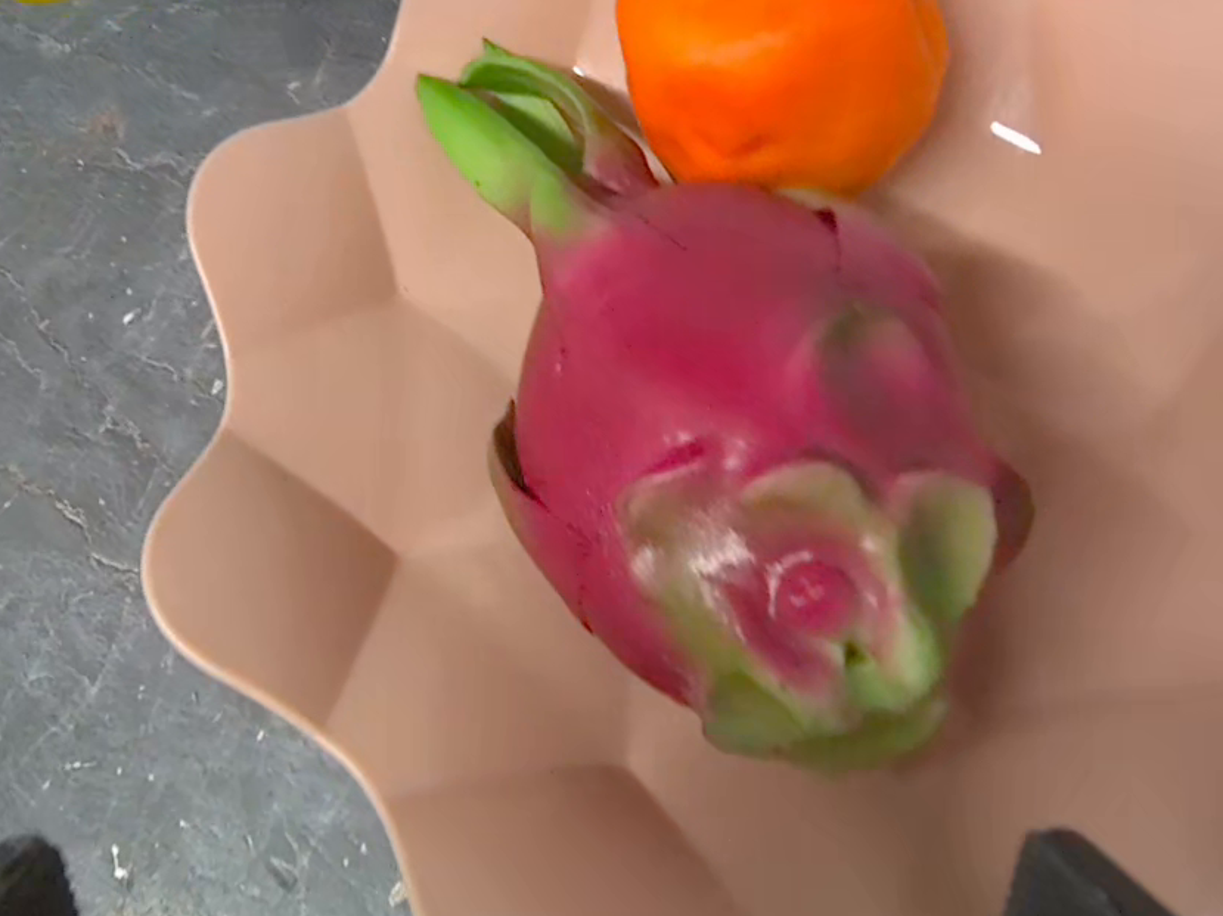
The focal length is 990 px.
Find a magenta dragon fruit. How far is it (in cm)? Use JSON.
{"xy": [757, 494], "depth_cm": 14.5}
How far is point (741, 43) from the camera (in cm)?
20.2
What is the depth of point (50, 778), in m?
0.259
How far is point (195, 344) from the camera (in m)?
0.314
